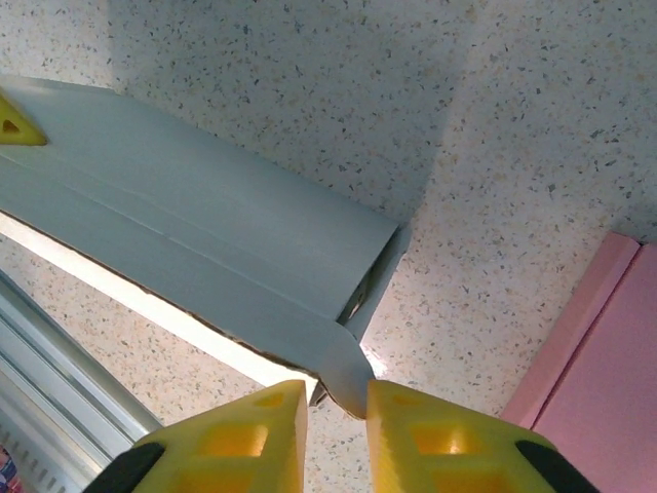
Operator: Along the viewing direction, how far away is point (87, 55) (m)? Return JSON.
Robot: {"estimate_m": 0.259}
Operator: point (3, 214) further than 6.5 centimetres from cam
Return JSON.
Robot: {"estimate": true}
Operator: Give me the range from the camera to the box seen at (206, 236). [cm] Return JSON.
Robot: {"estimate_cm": 12.9}
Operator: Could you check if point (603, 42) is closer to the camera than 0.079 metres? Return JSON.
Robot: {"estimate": false}
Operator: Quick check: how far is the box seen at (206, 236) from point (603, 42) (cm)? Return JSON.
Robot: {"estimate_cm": 20.2}
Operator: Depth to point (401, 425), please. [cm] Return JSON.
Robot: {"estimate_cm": 6.8}
